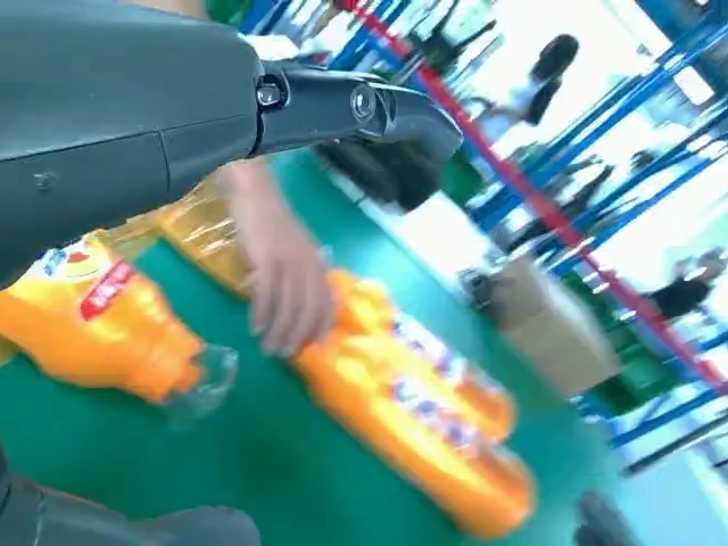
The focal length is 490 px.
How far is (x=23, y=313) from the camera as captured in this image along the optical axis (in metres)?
0.251

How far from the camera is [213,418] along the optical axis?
0.343m

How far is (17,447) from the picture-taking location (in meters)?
0.240

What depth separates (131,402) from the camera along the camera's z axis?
0.305 m

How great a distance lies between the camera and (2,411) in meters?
0.245

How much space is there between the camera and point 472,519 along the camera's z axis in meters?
0.419

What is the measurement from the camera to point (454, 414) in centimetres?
44.9

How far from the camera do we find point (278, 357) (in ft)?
1.421
